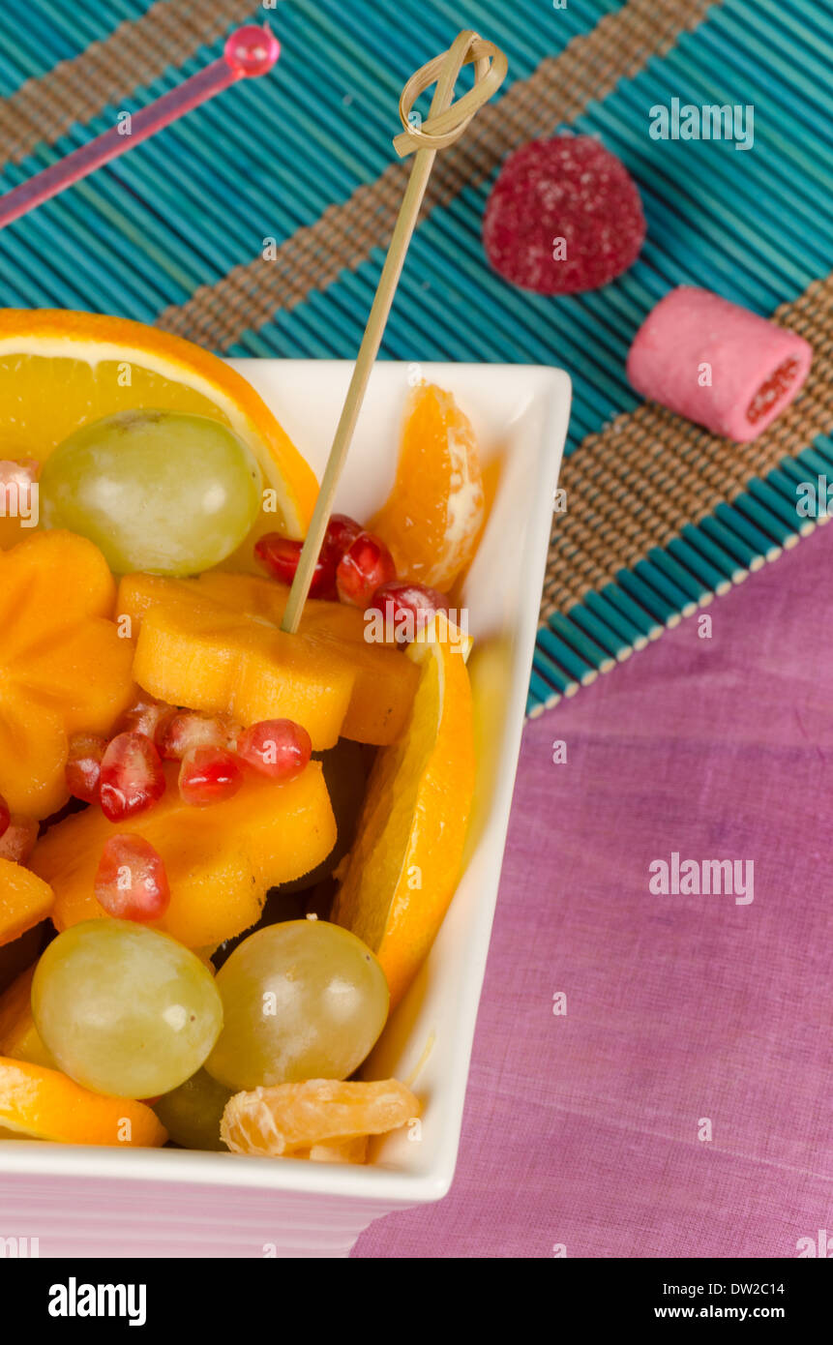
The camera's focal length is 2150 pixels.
[INFO] sensor-to-flower-shaped fruit slice at 198,852 distance: 9.1 inches
[INFO] front-most of the green grape at 152,492, the pink candy roll: The green grape
[INFO] spatial distance the pink candy roll at 718,362 to the flower-shaped fruit slice at 198,852: 5.3 inches
[INFO] Euclidean distance the orange fruit chunk at 415,818 to the green grape at 152,492: 1.9 inches
[INFO] camera-to-orange fruit chunk at 415,818 distance: 9.1 inches
[INFO] Euclidean distance pixel 702,638 to pixel 283,174: 4.2 inches
